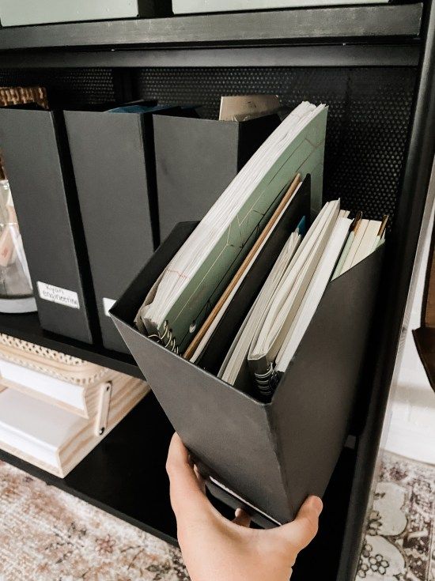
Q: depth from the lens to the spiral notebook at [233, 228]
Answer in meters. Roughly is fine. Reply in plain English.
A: It's about 0.56 m away.
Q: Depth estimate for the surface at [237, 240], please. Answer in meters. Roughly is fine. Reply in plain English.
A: About 0.57 m.
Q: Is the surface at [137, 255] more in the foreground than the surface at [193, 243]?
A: nope
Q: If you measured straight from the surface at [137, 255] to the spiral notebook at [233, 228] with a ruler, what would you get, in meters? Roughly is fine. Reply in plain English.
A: approx 0.18 m
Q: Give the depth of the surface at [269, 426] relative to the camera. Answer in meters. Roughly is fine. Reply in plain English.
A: Roughly 0.48 m from the viewpoint.
